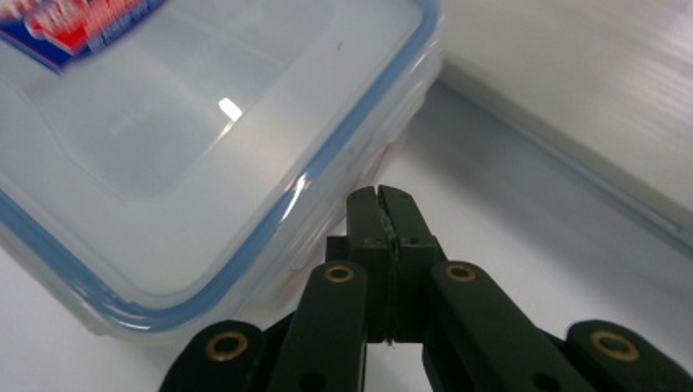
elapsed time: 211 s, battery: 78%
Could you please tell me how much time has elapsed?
The elapsed time is 211 s.
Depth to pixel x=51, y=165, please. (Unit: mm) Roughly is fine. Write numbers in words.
One hundred sixty-three millimetres.
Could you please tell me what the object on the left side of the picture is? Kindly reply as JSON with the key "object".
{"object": "clear plastic container with a lid"}
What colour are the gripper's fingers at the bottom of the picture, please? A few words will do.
Black or very dark
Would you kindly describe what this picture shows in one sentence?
A dark gripper with closed fingers is beside a clear plastic container with a blue-edged seal on a white surface, with a pale, flat-sided object at the upper right.
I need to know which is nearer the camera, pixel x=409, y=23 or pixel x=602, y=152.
Pixel x=602, y=152.
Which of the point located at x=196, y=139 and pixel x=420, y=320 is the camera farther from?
The point located at x=196, y=139.
